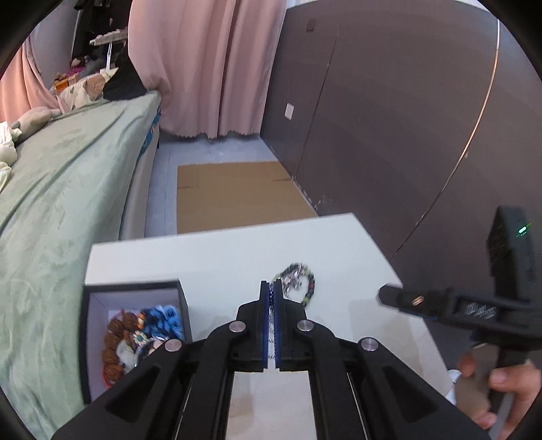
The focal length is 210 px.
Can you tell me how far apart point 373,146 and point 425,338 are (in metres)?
0.68

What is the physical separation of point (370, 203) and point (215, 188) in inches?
30.48

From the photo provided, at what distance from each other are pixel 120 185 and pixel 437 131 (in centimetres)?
88.4

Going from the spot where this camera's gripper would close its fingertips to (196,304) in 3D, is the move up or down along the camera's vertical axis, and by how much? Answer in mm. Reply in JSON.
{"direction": "down", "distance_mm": 47}

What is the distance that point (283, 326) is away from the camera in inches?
3.23

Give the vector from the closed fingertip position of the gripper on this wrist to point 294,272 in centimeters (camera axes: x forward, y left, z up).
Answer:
(13.1, -3.0, -1.7)

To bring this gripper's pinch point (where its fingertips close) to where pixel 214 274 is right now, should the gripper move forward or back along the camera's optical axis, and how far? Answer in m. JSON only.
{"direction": "forward", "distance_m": 0.112}

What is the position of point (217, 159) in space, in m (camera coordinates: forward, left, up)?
(1.299, 0.354, 0.479)

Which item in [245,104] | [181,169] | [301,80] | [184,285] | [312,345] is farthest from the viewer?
[245,104]

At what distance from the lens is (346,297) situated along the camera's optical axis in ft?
0.82

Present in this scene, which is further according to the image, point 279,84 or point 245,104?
point 245,104

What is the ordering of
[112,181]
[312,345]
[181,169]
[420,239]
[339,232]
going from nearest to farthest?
[312,345], [339,232], [112,181], [420,239], [181,169]

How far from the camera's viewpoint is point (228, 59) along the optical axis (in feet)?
3.32

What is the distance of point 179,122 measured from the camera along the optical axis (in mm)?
1278

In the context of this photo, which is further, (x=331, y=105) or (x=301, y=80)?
(x=301, y=80)

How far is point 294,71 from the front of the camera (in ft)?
3.29

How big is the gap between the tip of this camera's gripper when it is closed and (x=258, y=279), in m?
0.12

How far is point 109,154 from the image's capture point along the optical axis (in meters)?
0.40

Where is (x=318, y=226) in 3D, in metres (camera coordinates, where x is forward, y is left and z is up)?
(0.333, -0.077, 0.007)

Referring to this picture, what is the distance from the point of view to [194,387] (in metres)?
0.05

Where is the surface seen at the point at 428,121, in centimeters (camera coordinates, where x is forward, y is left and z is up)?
(42.8, -47.7, 33.4)

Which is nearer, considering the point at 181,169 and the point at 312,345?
the point at 312,345

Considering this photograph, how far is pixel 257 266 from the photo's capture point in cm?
26.3

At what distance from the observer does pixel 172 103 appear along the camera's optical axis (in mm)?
1152

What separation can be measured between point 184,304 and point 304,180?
107.5 cm

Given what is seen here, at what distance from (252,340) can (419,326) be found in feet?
0.95

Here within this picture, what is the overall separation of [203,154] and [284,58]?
0.90 metres
